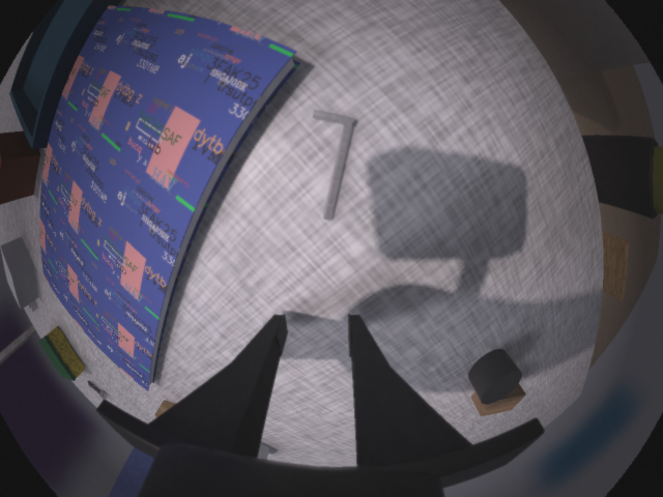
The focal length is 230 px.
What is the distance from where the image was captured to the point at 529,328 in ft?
0.358

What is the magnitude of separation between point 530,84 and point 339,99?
10.5 centimetres

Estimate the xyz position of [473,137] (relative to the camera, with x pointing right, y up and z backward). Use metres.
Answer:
(0.061, 0.047, -0.077)

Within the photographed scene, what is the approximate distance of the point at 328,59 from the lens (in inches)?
2.72

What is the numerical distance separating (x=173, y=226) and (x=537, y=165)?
0.568ft

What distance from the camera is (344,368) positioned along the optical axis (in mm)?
115

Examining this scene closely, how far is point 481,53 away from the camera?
0.063m

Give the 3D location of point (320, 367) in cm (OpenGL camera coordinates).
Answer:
(-0.6, -6.5, -11.5)

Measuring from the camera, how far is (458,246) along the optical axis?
92 mm

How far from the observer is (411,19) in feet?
0.197

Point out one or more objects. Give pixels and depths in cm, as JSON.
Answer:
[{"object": "book", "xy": [144, 166], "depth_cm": 7.1}, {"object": "cylinder", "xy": [494, 376], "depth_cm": 9.7}, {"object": "hex key", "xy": [339, 157], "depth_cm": 7.9}, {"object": "block", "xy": [501, 404], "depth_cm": 10.7}]

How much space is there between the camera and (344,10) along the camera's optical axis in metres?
0.060

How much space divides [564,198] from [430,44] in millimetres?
111

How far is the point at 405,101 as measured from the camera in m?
0.074

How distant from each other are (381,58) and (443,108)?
32 millimetres
